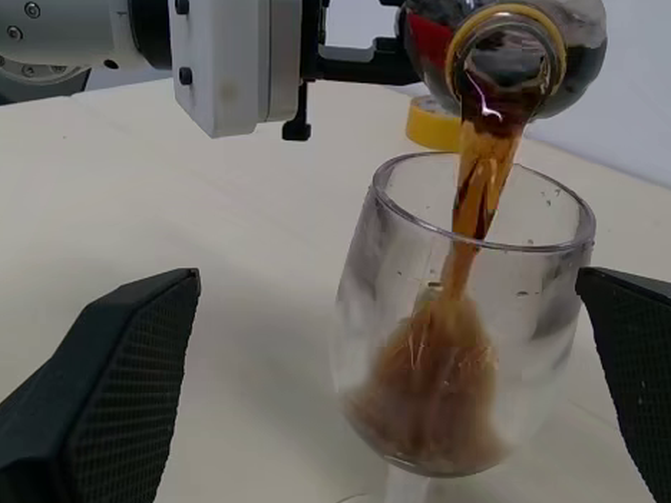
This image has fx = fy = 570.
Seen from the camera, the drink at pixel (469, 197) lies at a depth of 16 cm.
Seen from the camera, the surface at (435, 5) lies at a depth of 15 cm.
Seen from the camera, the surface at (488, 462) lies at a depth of 16 cm.
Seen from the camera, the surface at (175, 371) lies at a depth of 9 cm.
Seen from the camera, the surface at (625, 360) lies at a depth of 9 cm.
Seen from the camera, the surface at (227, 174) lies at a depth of 52 cm.
